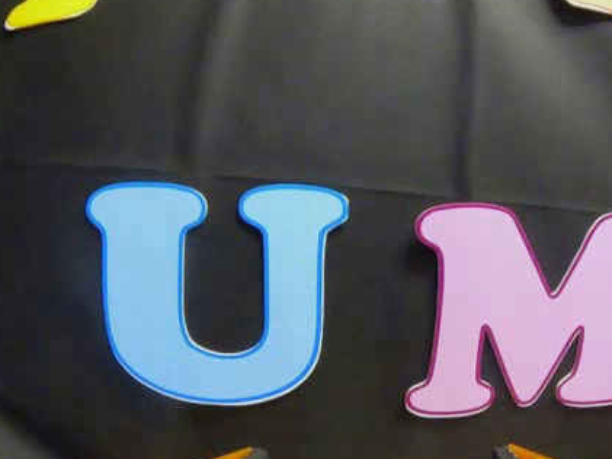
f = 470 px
[request] How far away does the point at column 82, row 331 sit from the point where this was shot?
[reply] 56.5 cm
[request] how far away is the point at column 550, row 404 from the point at column 529, row 378
[reply] 6.5 cm
[request] From this vantage point, how far off is the point at column 550, row 404?
[reply] 51.5 cm
[request] What is the distance between the camera and the point at column 114, row 238?
[reply] 55.5 cm
[request] What's the range from the camera to the point at column 108, row 288?
[reply] 55.5 cm
